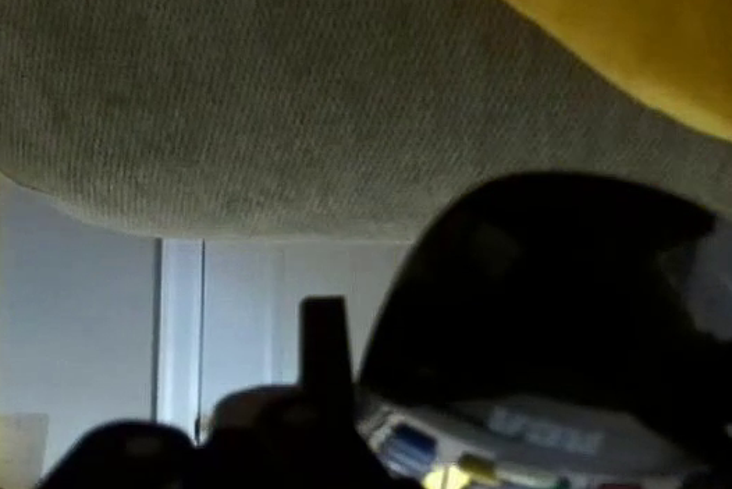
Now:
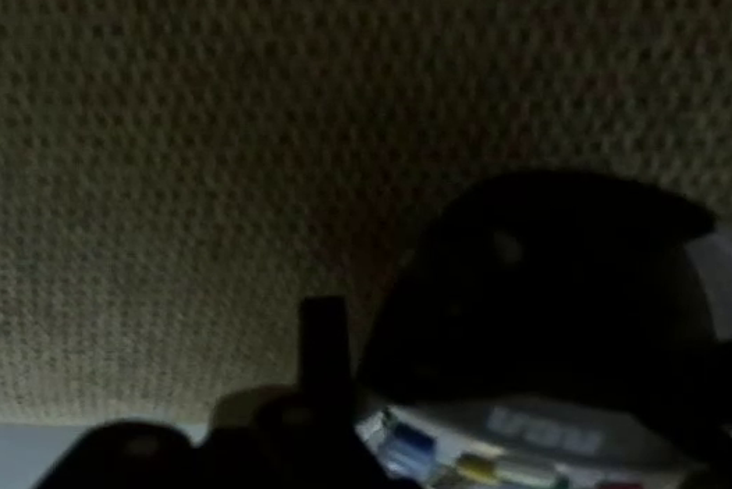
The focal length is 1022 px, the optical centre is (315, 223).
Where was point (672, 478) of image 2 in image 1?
on the gripper
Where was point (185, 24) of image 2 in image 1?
[358, 84]
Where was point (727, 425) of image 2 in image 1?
on the gripper
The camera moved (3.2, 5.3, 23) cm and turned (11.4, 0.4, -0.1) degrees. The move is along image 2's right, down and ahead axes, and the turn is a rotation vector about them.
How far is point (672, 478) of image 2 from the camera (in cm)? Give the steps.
In image 1: it moves with the camera, so can't triangulate
Depth by eye ≈ 14.3 cm
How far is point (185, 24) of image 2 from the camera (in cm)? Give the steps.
In image 1: (358, 84)
Lens distortion: small
With the camera's turn undone = (358, 84) rotated by (-11.4, -0.4, 0.1) degrees = (351, 288)
Parallax in y = 288 - 24 = 264 px
Pixels from centre = 288 - 223 = 65 px
Depth = (focal length * move down - pixels from centre * move ahead) / parallax = (1022 * 5.3 - 65 * 23) / 264 = (5416.6 - 1495) / 264 = 3921.6 / 264 = 14.9 cm
